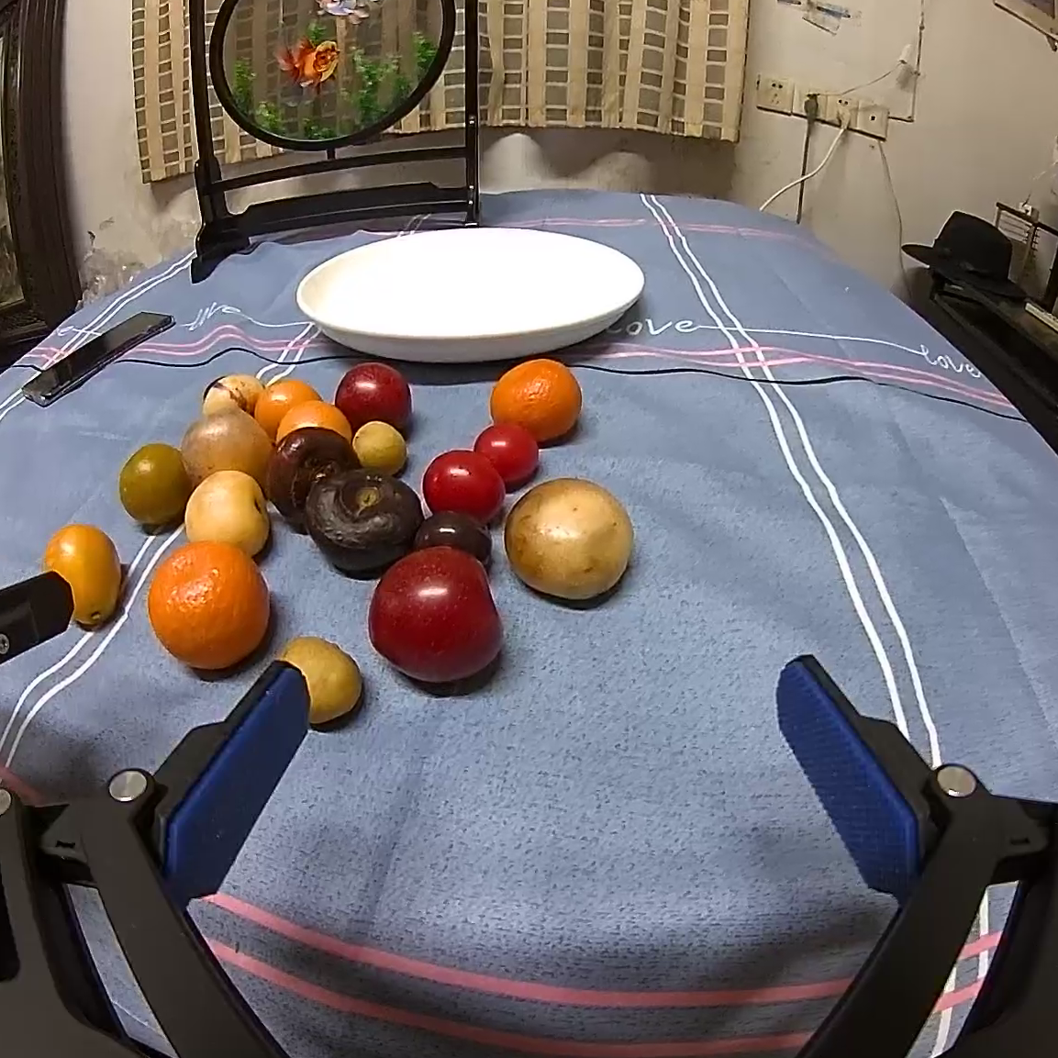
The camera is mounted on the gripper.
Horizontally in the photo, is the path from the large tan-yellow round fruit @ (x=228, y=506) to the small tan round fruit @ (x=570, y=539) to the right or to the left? right
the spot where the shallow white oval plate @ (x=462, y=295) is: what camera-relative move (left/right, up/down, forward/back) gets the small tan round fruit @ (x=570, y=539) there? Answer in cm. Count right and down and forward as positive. -7.4, -17.8, 23.8
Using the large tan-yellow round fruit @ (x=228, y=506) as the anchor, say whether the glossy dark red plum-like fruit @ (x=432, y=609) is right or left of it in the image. right
